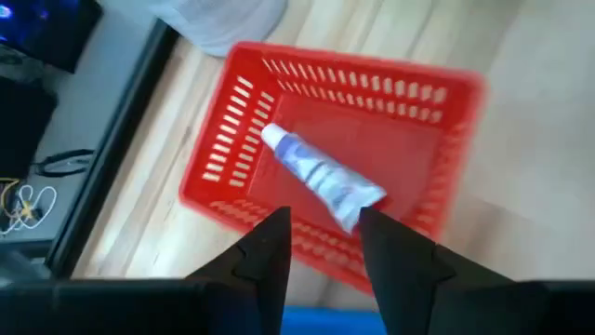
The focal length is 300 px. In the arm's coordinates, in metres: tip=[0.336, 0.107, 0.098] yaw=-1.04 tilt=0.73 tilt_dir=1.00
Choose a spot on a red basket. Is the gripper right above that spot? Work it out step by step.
Red basket: at (223, 140)
Spot straight below the gripper: (372, 238)
Offset right in the picture: about -0.091 m
Offset up in the picture: about 0.067 m
Picture right, in the arm's axes = (cos(yaw), sin(yaw)) = (cos(-1.04), sin(-1.04)) = (0.506, -0.862)
Picture up, in the arm's axes = (-sin(yaw), cos(yaw)) = (0.862, 0.506)
Move = offset right * picture right + offset up * picture up = -0.091 * (0.506, -0.862) + 0.067 * (0.862, 0.506) = (0.012, 0.112) m
Goal = tip + move = (0.336, 0.107) + (0.012, 0.112) = (0.348, 0.219) m
Distance to move = sqrt(0.012^2 + 0.112^2) = 0.113 m
Lined up (within 0.02 m)? 0.113 >= 0.02, so no
